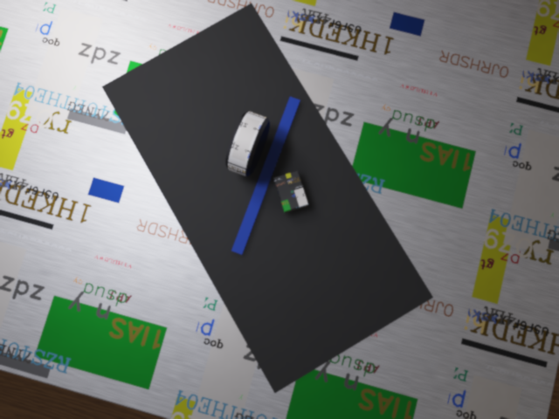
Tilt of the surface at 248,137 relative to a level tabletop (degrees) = 1
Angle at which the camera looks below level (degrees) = 83
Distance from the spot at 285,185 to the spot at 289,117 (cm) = 10
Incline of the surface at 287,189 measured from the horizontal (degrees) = 0
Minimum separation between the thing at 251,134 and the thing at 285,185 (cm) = 3
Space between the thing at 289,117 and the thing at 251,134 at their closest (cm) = 1
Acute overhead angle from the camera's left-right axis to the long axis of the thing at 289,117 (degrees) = 70
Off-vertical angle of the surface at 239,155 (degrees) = 52
